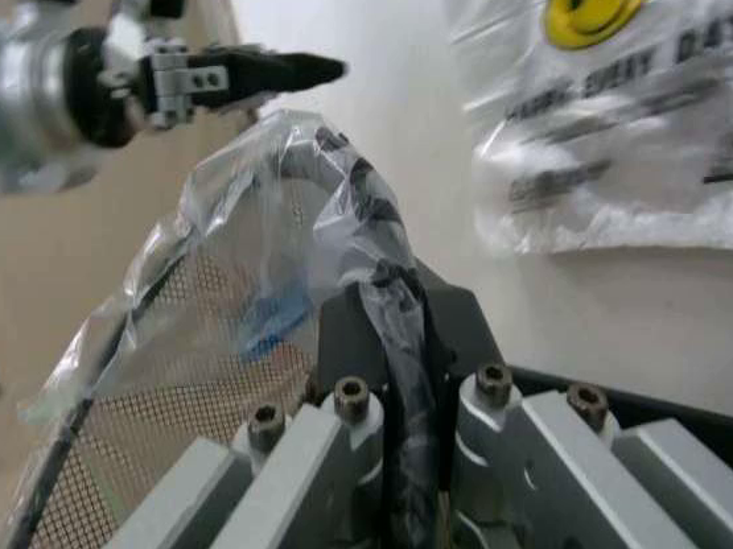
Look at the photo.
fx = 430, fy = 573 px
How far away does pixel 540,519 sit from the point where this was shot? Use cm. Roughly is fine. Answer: 8 cm.
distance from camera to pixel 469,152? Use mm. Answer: 571 mm.
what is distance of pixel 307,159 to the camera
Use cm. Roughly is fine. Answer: 14 cm.
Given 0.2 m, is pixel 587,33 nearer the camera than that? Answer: Nope.
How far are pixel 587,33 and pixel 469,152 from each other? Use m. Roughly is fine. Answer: 0.19 m.
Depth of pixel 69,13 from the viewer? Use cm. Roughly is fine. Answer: 32 cm.
